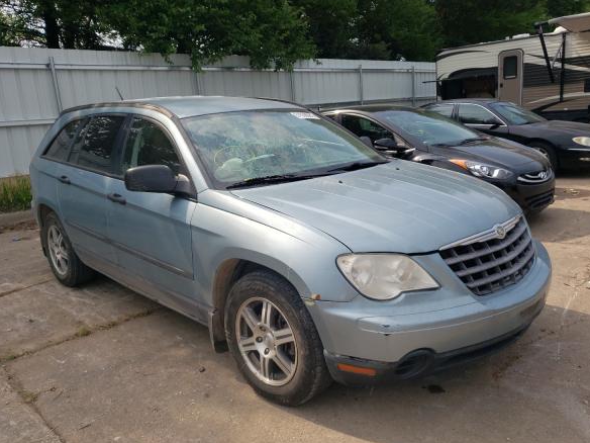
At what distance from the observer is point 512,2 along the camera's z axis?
26.4 meters

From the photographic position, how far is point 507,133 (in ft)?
30.2

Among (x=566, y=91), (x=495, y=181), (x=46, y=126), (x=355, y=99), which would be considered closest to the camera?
(x=495, y=181)

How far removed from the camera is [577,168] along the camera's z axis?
9.17 m

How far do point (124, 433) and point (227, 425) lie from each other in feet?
1.79

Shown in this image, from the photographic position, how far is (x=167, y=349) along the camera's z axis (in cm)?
386

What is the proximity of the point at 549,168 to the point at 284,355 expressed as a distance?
16.5ft

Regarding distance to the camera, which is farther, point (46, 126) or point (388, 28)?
point (388, 28)

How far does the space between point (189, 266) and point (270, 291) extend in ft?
2.44

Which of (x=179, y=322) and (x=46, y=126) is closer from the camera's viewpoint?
(x=179, y=322)

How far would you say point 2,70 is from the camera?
8.72 meters

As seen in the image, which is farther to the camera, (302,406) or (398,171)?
(398,171)

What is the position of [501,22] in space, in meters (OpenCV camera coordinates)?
(9.62, -9.24, 25.65)

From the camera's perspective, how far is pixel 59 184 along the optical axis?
15.8 feet

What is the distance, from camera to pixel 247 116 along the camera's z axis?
4.01 metres

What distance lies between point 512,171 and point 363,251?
428 centimetres

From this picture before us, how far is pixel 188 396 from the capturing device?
325 centimetres

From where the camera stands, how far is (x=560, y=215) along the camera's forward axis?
694 centimetres

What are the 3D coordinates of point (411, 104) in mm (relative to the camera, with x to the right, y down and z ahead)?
(3822, -3819, 18063)

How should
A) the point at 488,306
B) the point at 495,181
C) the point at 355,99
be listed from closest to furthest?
the point at 488,306
the point at 495,181
the point at 355,99

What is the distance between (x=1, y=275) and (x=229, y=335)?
12.1 feet

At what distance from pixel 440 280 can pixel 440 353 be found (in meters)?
0.34

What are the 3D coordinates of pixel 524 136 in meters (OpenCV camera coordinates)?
(3.83, -1.42, 9.15)
